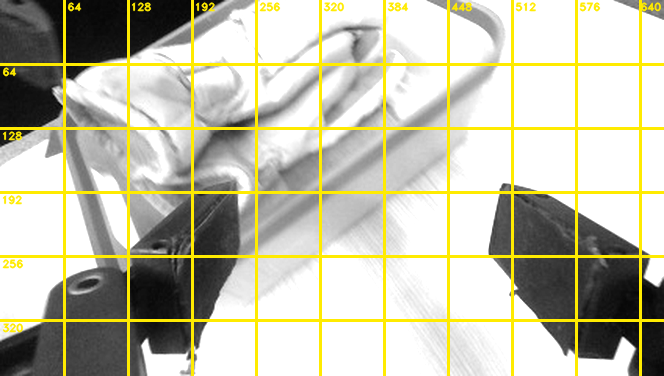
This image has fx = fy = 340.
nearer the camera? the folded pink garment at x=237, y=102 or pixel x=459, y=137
The folded pink garment at x=237, y=102 is closer to the camera.
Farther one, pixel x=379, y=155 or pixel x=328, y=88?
That would be pixel x=328, y=88.
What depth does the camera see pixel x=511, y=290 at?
Roughly 20.2 cm from the viewpoint.
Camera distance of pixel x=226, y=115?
It's roughly 19.6 cm from the lens.
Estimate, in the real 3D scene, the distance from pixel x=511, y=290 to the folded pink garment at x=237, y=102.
That's roughly 19.6 cm.
